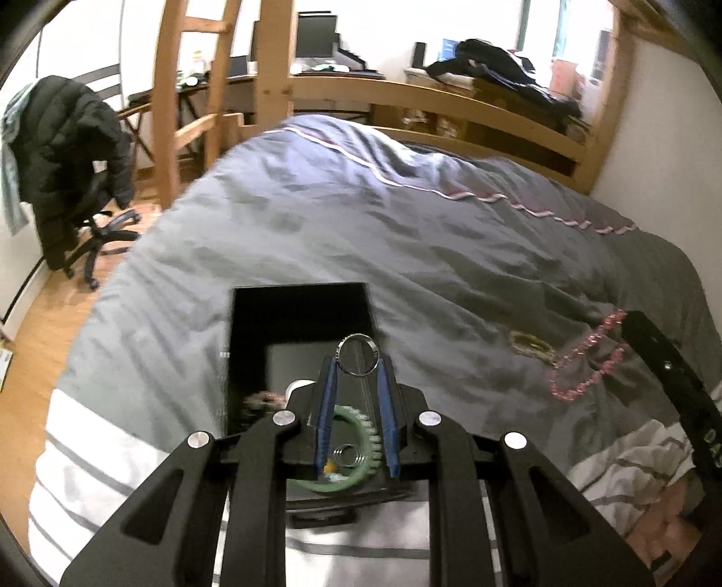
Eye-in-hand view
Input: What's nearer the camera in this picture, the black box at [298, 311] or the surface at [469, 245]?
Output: The black box at [298, 311]
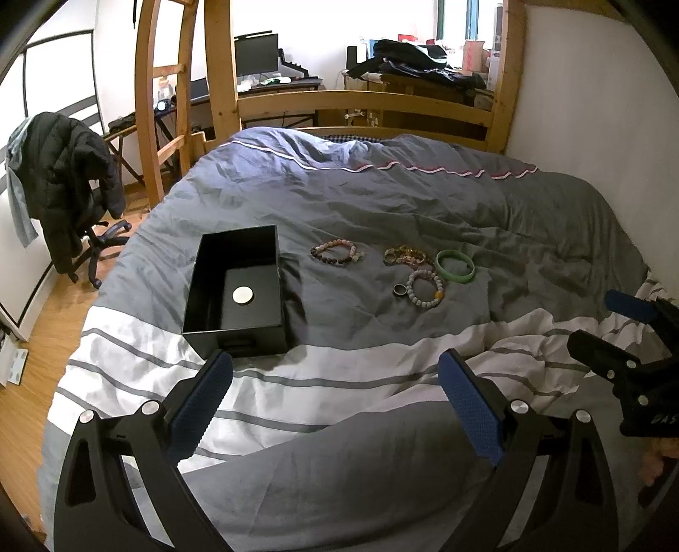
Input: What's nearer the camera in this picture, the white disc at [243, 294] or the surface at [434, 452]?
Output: The surface at [434, 452]
